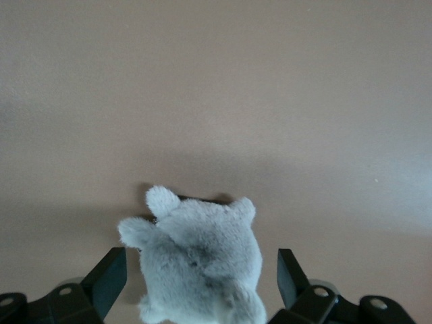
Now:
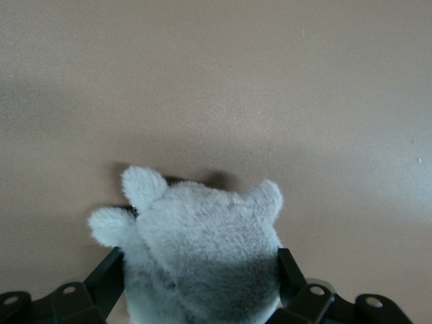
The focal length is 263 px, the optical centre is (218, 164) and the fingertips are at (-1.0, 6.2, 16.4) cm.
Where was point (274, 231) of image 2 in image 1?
[252, 232]
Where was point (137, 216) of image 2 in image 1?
[156, 223]
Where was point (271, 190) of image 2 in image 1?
[248, 203]
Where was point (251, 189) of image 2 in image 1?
[235, 203]
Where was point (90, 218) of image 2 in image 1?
[119, 226]
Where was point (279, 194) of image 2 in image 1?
[253, 206]
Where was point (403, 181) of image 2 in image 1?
[364, 197]
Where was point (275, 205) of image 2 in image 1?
[251, 213]
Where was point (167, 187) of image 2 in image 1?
[180, 201]
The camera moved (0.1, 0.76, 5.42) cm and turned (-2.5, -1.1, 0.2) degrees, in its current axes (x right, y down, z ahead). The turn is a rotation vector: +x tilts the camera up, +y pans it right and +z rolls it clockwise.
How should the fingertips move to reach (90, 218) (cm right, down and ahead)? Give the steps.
Match in image 1: (119, 226)
Lens distortion: small
With the camera's turn undone = (119, 226) rotated by (2.5, 1.1, -0.2) degrees = (126, 214)
Parallax in x = 126 − 90 = 36 px
Pixels from centre = 126 − 218 = -92 px
Depth = (focal length × move right − pixels from centre × move ahead) / parallax = (263 × 0.1 − (-92) × 5.42) / 36 = (26.3 − (-498.64)) / 36 = 524.94 / 36 = 14.6 cm
Right of the camera = (x − centre x) × depth / focal length = (90 − 218) × 14.6 / 263 = -7.1 cm
Down from the camera = (y − centre y) × depth / focal length = (218 − 164) × 14.6 / 263 = 3.0 cm
Offset = (right, down, depth) − fingertips = (-7.1, 3.0, 14.6) − (-1.0, 6.2, 16.4) = (-6.1, -3.2, -1.8) cm
If I closed now, would that point be between the fingertips? no
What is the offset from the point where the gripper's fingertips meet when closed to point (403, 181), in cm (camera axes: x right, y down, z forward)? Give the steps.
Match in image 1: (364, 197)
Lens distortion: small
With the camera's turn undone = (364, 197) rotated by (2.5, 1.1, -0.2) degrees = (370, 185)
Parallax in x = 370 − 403 = -33 px
Pixels from centre = 370 − 218 = 152 px
Depth = (focal length × move right − pixels from centre × move ahead) / parallax = (263 × 0.1 − 152 × 5.42) / (-33) = (26.3 − 823.84) / (-33) = -797.54 / (-33) = 24.2 cm
Right of the camera ≈ 17.3 cm
Down from the camera ≈ 1.5 cm
Offset = (right, down, depth) − fingertips = (17.3, 1.5, 24.2) − (-1.0, 6.2, 16.4) = (18.3, -4.7, 7.8) cm
If I closed now, would that point be between the fingertips? no
